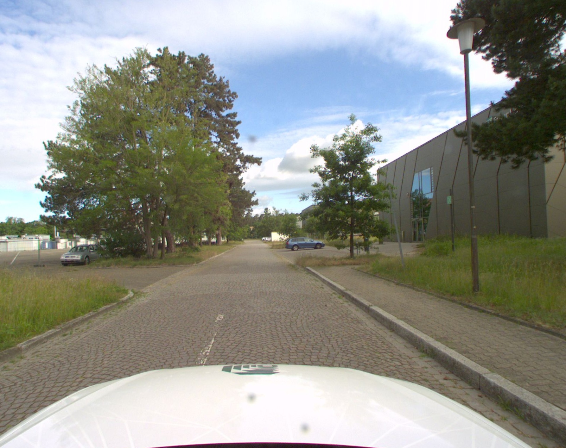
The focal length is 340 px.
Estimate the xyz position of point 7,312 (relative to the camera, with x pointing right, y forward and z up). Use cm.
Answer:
(-507, 568, -160)

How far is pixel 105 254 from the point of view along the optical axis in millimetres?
22086

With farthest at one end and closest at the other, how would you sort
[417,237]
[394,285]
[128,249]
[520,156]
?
[417,237] → [128,249] → [520,156] → [394,285]

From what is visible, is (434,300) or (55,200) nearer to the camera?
(434,300)

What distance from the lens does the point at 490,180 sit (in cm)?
2704

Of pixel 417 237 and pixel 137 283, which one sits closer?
pixel 137 283

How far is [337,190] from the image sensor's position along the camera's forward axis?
1731 cm

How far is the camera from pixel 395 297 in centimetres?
795

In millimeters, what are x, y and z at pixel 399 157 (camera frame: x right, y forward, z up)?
(13386, 42348, 7652)

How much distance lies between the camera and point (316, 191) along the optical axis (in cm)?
1951

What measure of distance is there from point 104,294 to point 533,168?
997 inches

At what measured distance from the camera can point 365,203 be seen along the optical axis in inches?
668

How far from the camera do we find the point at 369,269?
12866 millimetres

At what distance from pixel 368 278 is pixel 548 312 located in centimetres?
574

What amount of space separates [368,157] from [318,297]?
11318 mm

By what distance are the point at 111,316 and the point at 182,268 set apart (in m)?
12.4

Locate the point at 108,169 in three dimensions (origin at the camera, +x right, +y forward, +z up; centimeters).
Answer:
(-1218, 2257, 374)

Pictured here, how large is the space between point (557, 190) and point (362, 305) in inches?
809

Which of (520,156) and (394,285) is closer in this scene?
(394,285)

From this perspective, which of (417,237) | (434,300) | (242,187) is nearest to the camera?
(434,300)

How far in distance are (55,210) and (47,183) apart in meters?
2.22

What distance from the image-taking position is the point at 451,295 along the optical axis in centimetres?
752

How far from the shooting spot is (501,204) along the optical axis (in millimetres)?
26024
